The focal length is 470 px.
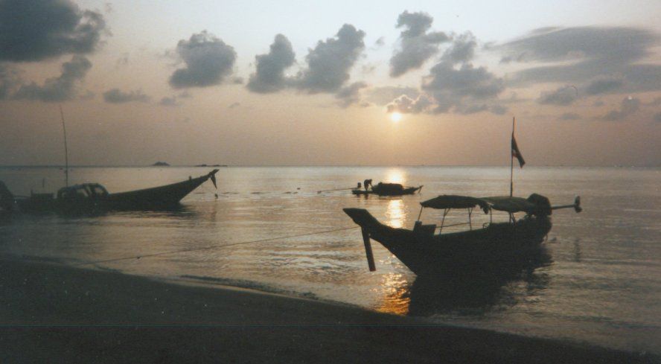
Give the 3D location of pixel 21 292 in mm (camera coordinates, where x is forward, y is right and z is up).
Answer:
(11805, -7798, -2803)

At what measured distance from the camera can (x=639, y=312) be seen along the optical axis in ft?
42.0

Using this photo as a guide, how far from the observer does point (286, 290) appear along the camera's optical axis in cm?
1449

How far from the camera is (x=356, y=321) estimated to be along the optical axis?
34.9 ft

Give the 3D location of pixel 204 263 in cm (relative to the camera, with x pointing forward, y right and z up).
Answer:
(1906, -515, -334)

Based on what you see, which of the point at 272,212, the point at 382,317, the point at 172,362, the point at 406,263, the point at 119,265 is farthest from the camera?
the point at 272,212

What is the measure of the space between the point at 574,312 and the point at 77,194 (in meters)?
41.4

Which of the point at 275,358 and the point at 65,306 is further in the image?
the point at 65,306

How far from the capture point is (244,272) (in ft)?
57.6

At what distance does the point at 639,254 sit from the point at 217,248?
20457 mm

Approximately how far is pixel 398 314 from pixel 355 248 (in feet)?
38.0

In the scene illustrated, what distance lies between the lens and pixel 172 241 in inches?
1013

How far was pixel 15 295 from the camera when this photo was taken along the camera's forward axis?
11500 mm

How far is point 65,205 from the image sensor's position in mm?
40750

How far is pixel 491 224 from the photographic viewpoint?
20.1 metres

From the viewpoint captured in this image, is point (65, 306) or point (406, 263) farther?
point (406, 263)

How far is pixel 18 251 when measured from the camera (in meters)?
21.4

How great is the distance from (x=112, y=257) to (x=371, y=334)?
15.1 m

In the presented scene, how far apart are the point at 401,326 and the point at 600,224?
102ft

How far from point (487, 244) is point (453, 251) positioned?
2.57 meters

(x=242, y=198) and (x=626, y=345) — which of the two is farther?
(x=242, y=198)

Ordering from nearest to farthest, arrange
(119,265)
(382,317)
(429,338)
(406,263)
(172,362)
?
1. (172,362)
2. (429,338)
3. (382,317)
4. (406,263)
5. (119,265)

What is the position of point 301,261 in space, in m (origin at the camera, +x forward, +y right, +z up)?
(19.80, -1.21, -3.38)
